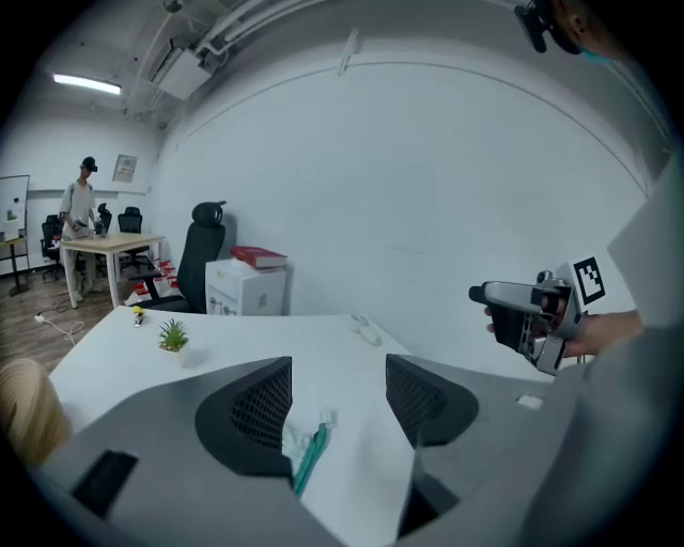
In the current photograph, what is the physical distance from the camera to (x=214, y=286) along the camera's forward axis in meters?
0.640

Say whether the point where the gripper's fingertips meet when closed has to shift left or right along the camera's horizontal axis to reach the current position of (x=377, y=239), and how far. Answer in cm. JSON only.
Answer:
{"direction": "right", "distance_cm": 15.0}

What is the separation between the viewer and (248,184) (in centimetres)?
87.3

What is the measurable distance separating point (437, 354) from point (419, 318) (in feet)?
0.651

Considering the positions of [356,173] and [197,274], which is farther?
[197,274]

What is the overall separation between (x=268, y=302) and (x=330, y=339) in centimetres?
41.7

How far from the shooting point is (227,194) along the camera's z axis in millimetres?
960

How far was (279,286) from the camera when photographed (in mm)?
776

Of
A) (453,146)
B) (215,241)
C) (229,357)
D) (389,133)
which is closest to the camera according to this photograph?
(229,357)

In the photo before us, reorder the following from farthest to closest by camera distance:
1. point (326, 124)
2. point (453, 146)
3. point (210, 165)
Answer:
point (210, 165) → point (326, 124) → point (453, 146)

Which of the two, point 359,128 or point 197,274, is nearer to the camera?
point 359,128

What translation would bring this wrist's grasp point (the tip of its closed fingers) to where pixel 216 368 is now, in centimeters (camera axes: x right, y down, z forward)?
(-25.4, 13.3, 14.0)

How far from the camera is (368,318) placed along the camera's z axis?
0.687m

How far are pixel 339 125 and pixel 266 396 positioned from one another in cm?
97.5

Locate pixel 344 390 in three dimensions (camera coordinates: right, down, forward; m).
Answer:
(0.010, 0.235, 0.287)

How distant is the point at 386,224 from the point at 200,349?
721mm

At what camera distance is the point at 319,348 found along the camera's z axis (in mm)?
405

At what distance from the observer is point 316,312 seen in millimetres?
806

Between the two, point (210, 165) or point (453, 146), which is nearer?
point (453, 146)

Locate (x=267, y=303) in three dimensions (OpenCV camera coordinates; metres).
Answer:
(-0.341, 0.140, 0.724)

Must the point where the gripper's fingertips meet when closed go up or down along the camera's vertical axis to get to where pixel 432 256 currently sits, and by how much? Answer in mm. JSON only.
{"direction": "up", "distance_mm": 123}

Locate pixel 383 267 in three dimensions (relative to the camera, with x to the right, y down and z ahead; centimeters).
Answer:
(18.1, -2.9, 66.4)

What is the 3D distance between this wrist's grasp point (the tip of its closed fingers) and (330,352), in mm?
330

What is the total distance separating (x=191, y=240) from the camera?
0.872m

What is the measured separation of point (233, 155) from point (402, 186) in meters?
1.206

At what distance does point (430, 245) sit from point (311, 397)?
0.629 meters

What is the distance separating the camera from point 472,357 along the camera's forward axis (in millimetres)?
566
